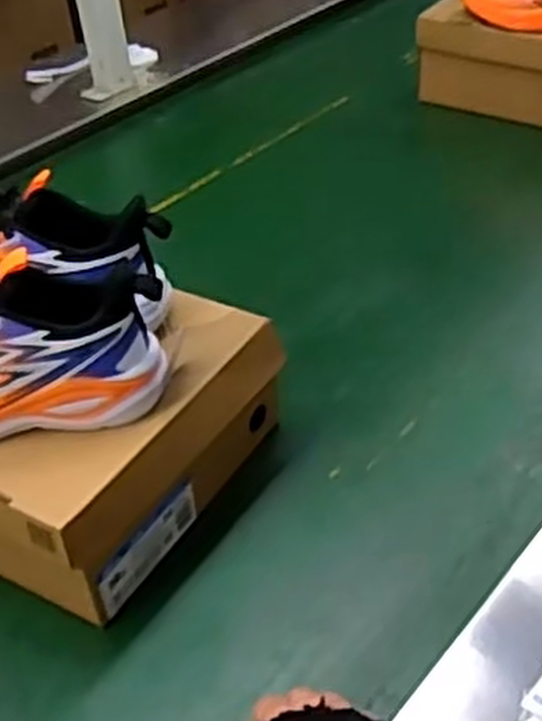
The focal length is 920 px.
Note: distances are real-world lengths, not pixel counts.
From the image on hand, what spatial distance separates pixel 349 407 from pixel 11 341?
12.68 inches

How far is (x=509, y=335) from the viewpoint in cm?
86.4

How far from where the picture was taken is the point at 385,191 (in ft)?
3.458

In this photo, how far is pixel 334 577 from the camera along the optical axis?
0.687 meters

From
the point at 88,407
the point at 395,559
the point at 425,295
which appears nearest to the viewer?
the point at 88,407

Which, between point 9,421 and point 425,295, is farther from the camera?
point 425,295

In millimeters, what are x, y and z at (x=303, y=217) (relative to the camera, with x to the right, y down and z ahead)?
(36, -158, 1018)

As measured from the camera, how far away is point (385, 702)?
589mm

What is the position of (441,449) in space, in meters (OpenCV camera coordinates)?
(0.140, 0.073, 0.757)

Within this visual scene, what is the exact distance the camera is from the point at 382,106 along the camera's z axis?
126.8cm

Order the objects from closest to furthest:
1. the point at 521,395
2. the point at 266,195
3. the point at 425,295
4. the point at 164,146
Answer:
the point at 521,395 → the point at 425,295 → the point at 266,195 → the point at 164,146

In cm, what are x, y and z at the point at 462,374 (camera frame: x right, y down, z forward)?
(17.1, 1.2, 82.1)

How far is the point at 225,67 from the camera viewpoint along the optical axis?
1.469m

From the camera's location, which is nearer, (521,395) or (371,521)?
(371,521)

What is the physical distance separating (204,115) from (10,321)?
2.826ft

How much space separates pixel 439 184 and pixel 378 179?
0.233 ft

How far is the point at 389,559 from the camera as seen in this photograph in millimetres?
692

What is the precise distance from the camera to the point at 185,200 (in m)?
1.061

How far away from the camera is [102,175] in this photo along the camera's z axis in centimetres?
137.4

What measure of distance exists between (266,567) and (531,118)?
0.755 metres

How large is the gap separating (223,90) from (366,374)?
2.283 feet

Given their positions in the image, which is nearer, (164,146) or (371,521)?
(371,521)

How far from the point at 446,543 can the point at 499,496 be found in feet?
0.197
